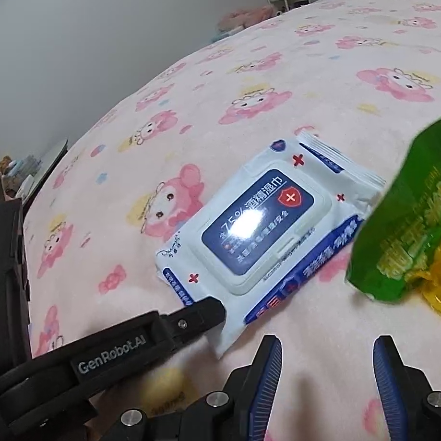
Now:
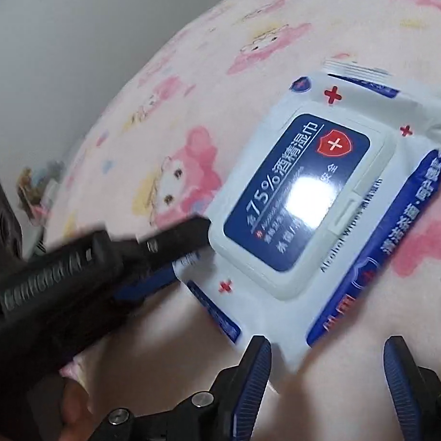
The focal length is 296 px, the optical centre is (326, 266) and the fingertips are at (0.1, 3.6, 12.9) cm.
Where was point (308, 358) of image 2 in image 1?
[246, 333]
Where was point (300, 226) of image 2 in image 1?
[255, 247]
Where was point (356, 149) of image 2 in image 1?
[304, 204]
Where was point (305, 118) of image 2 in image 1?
[275, 172]
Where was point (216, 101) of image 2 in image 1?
[207, 145]
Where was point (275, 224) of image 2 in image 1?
[238, 242]
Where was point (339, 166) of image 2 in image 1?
[289, 213]
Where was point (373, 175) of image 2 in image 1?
[310, 225]
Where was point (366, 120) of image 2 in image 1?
[316, 184]
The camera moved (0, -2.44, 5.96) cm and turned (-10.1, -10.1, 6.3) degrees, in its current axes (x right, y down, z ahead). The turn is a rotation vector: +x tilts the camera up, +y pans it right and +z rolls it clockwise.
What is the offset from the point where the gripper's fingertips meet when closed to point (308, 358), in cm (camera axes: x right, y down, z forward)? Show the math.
In image 1: (246, 333)
Lens distortion: small
With the camera's turn undone = (246, 333) rotated by (10.1, 10.1, -6.3) degrees = (306, 284)
Disparity in y = 284 − 358 = -74 px
Pixels from centre = 284 − 266 = 18 px
Depth = (focal length × move down − pixels from centre × move ahead) ÷ disparity = (296 × (-2.44) − 18 × 5.96) ÷ (-74) = (-722.24 − 107.28) ÷ (-74) = -829.52 ÷ (-74) = 11.2 cm
Right of the camera = (x − centre x) × depth ÷ focal length = (308 − 326) × 11.2 ÷ 296 = -0.7 cm
Down from the camera = (y − centre y) × depth ÷ focal length = (358 − 266) × 11.2 ÷ 296 = 3.5 cm
Offset = (right, down, depth) − fingertips = (-0.7, 3.5, 11.2) − (0.1, 3.6, 12.9) = (-0.8, -0.1, -1.7) cm
Would closing now pinch that exact spot? yes
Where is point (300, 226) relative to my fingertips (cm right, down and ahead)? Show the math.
In image 1: (255, 247)
Lens distortion: small
With the camera's turn undone = (255, 247) rotated by (10.1, 10.1, -6.3) degrees = (303, 200)
Disparity in y = 200 − 226 = -26 px
Pixels from centre = 200 − 266 = -66 px
Depth = (focal length × move down − pixels from centre × move ahead) ÷ disparity = (296 × (-2.44) − (-66) × 5.96) ÷ (-26) = (-722.24 − (-393.36)) ÷ (-26) = -328.88 ÷ (-26) = 12.6 cm
Right of the camera = (x − centre x) × depth ÷ focal length = (300 − 326) × 12.6 ÷ 296 = -1.1 cm
Down from the camera = (y − centre y) × depth ÷ focal length = (226 − 266) × 12.6 ÷ 296 = -1.7 cm
Offset = (right, down, depth) − fingertips = (-1.1, -1.7, 12.6) − (0.1, 3.6, 12.9) = (-1.2, -5.3, -0.3) cm
Would closing now pinch that exact spot? no
